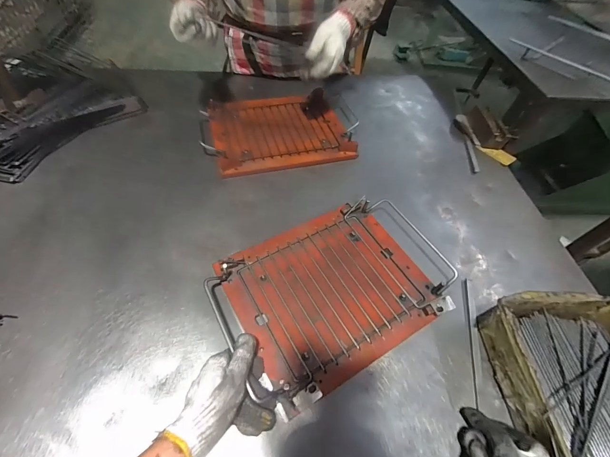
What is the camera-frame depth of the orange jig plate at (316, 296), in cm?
49.7
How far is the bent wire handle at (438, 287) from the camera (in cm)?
54.8
